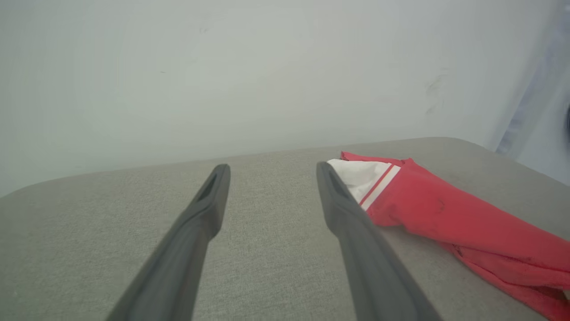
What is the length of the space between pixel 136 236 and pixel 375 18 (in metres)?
0.724

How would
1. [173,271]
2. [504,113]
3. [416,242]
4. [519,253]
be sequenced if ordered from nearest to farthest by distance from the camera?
[173,271]
[519,253]
[416,242]
[504,113]

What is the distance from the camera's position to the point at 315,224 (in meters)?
0.288

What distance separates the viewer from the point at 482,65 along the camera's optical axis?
754 millimetres

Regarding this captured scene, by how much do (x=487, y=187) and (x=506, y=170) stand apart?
0.128 meters

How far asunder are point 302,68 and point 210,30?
0.249m

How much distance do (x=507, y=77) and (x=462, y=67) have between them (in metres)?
0.277

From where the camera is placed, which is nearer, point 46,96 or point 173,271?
point 173,271

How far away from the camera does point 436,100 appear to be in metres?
0.766

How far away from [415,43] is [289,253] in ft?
2.375

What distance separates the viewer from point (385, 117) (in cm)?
74.1

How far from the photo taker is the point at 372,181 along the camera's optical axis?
28.0 centimetres

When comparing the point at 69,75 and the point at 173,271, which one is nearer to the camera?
the point at 173,271

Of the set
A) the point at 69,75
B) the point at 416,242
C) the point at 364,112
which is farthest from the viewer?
the point at 364,112

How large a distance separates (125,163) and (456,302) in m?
0.726

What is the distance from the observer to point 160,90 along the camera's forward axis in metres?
0.533

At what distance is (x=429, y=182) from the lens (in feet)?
0.882

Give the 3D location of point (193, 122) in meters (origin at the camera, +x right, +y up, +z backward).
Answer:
(-0.240, 0.086, -0.586)

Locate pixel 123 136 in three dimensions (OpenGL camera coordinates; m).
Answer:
(-0.415, 0.047, -0.557)

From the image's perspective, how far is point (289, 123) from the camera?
659mm

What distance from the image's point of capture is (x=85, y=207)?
1.038ft

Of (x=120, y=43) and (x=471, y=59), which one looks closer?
(x=120, y=43)

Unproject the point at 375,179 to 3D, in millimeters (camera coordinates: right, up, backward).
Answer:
(119, -33, -279)
